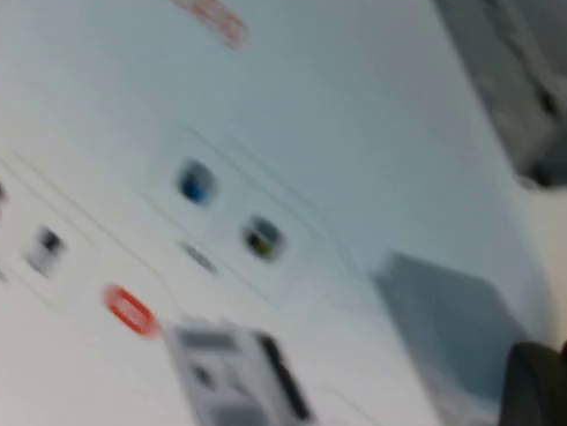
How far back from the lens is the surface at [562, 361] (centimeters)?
Estimated at 10.7 cm.
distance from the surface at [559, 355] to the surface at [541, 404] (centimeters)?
Looks like 1.7 cm.
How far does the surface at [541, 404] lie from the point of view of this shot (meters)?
0.095 m.
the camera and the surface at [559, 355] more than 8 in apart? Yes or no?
No
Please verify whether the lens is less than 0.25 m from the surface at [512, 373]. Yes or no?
Yes
